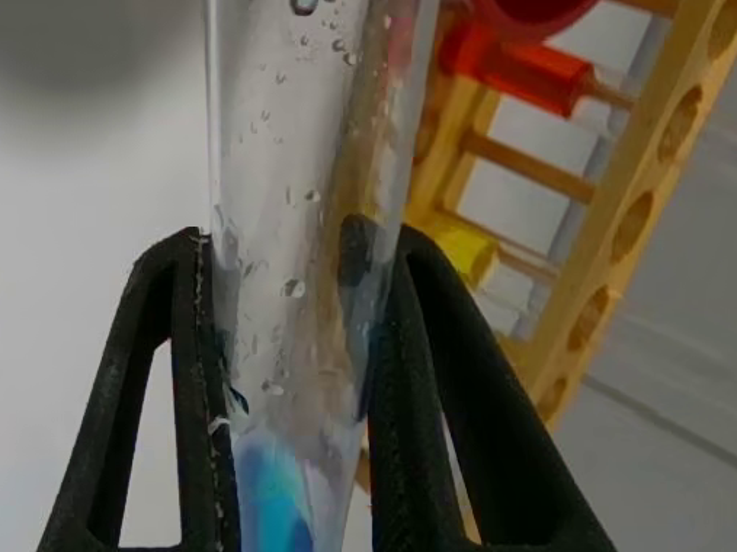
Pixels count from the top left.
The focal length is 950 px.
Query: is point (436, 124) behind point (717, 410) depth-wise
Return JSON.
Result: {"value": false}
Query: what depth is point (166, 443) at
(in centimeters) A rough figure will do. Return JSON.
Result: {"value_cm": 30}
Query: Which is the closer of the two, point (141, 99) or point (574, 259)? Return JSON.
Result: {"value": "point (141, 99)"}
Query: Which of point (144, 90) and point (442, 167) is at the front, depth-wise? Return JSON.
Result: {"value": "point (144, 90)"}
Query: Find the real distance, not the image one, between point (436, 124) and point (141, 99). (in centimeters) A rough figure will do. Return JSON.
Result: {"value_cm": 12}
